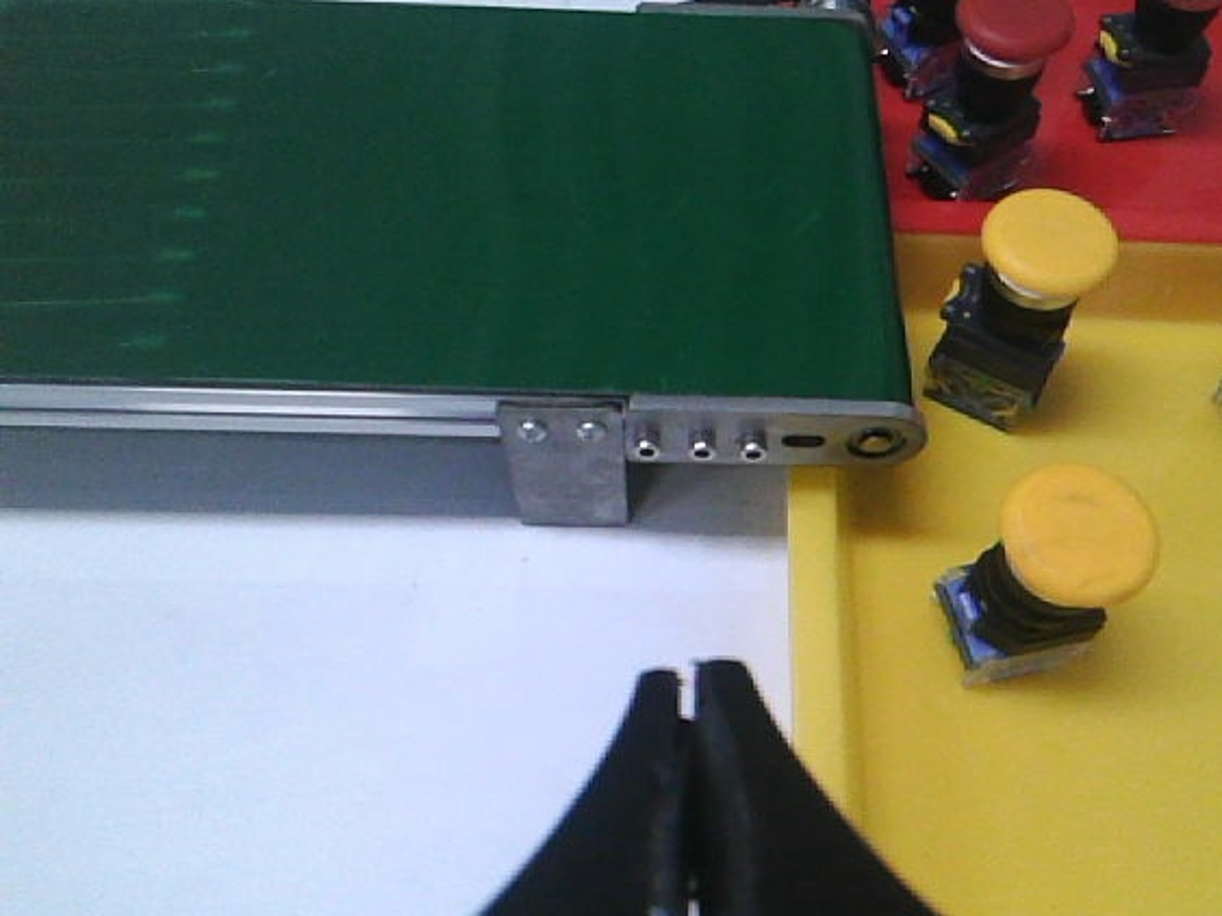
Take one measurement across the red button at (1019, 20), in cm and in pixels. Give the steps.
True size ~ 3.7 cm
Edge pixels: (958, 3), (1071, 35)
Apparent size = sqrt((1071 - 958)**2 + (35 - 3)**2) = 117 px
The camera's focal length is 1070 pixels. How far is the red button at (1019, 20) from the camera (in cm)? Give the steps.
Distance = focal length * true size / apparent size = 1070 * 3.7 / 117 = 33.8 cm
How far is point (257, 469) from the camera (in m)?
0.344
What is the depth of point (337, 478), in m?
0.343
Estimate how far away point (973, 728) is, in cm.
30.9
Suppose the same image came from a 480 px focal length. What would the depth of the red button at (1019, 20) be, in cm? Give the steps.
Distance = focal length * true size / apparent size = 480 * 3.7 / 117 = 15.2 cm
